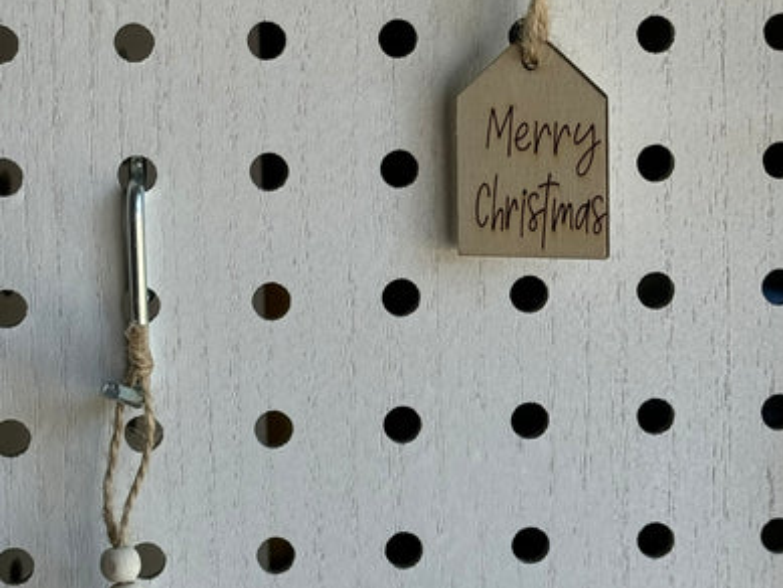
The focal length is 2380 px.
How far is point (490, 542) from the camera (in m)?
0.475
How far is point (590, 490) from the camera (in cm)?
47.8
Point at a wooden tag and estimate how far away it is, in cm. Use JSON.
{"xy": [532, 160], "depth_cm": 45.8}
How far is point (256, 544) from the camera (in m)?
0.468
